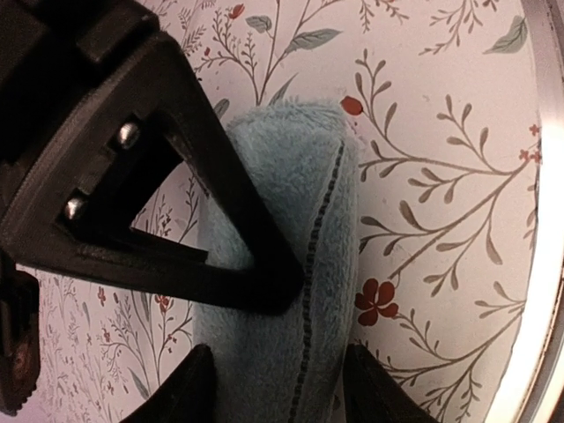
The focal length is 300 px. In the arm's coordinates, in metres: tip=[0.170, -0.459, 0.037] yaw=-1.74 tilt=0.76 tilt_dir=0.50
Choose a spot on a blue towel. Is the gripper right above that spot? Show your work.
Blue towel: at (278, 363)
Where the gripper would land: (280, 359)
Offset right in the image ≈ 0.003 m
Offset up in the image ≈ 0.001 m
Image right, in the arm's axes = (cos(yaw), sin(yaw)) = (cos(-1.74), sin(-1.74)) = (-0.168, -0.986)
Image up, in the arm's axes = (-sin(yaw), cos(yaw)) = (0.986, -0.168)
Move = offset right × image right + offset up × image up = 0.003 × (-0.168, -0.986) + 0.001 × (0.986, -0.168) = (0.000, -0.003) m
New position = tip + move = (0.170, -0.459) + (0.000, -0.003) = (0.170, -0.462) m
Length of the move = √(0.000² + (-0.003)²) = 0.003 m
Lined up (within 0.02 m)? 0.003 < 0.02, so yes
